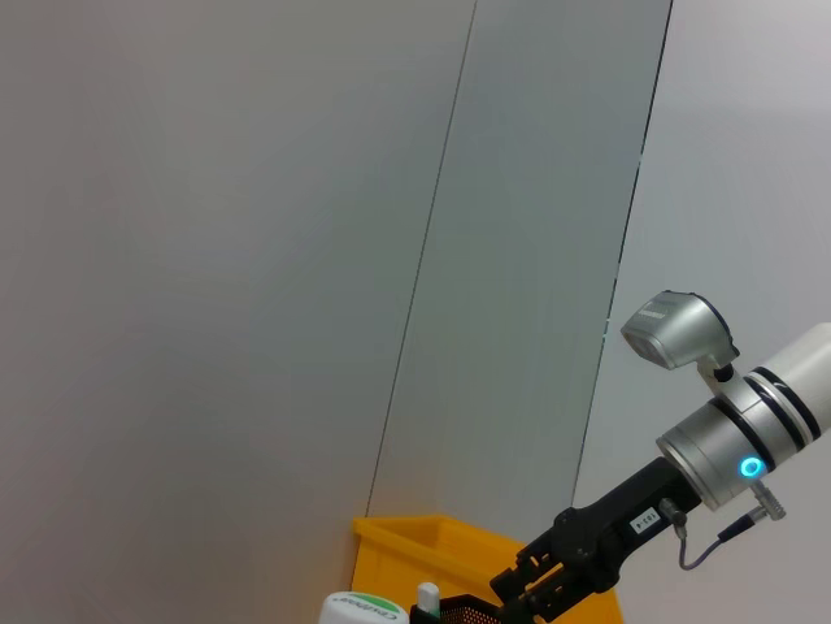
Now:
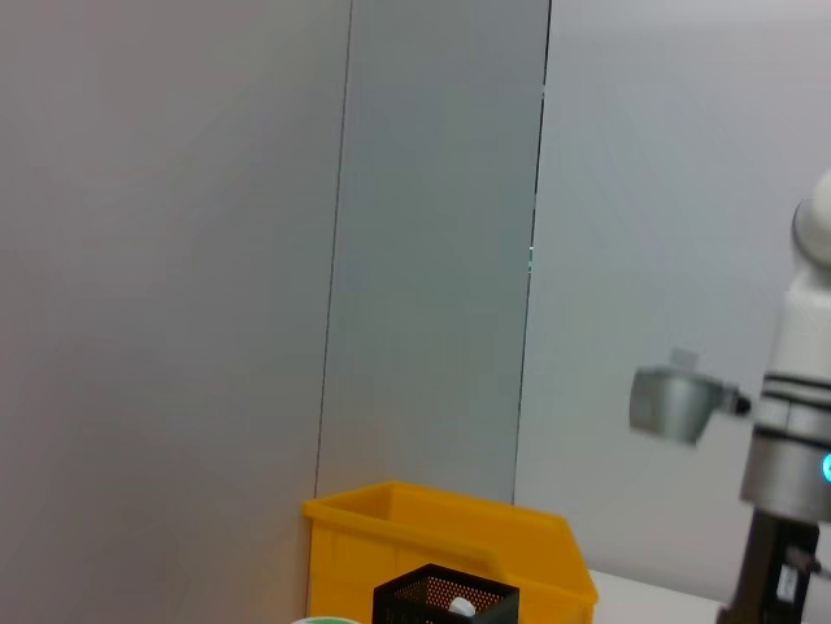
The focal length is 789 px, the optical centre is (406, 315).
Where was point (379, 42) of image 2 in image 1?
[486, 97]
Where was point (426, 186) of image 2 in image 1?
[512, 236]
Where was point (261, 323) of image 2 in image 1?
[340, 340]
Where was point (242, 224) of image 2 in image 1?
[336, 246]
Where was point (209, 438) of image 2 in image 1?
[277, 440]
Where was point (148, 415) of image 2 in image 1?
[227, 408]
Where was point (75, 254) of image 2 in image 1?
[188, 251]
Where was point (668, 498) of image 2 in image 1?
[719, 581]
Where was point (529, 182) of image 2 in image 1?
[614, 247]
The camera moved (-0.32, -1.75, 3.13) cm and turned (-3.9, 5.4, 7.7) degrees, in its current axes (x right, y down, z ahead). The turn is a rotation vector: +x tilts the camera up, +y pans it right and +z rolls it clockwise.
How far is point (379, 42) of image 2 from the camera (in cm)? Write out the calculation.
Same point in image 1: (486, 97)
Lens distortion: small
With the camera's turn undone = (486, 97) rotated by (3.9, -5.4, -7.7) degrees = (378, 35)
Shift in y = 35 - 42 = -7 px, too small to triangulate
Depth ~ 71.8 cm
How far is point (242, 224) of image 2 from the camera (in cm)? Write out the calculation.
Same point in image 1: (336, 246)
Lens distortion: small
With the camera's turn undone = (336, 246) rotated by (3.9, -5.4, -7.7) degrees = (247, 206)
Shift in y = 206 - 224 = -18 px
Pixels from centre = 206 - 315 = -109 px
Depth = (focal length * move down - pixels from centre * move ahead) / shift = (789 * (-1.75) - (-109) * 3.13) / (-18) = (-1380.75 - (-341.17)) / (-18) = -1039.58 / (-18) = 57.8 cm
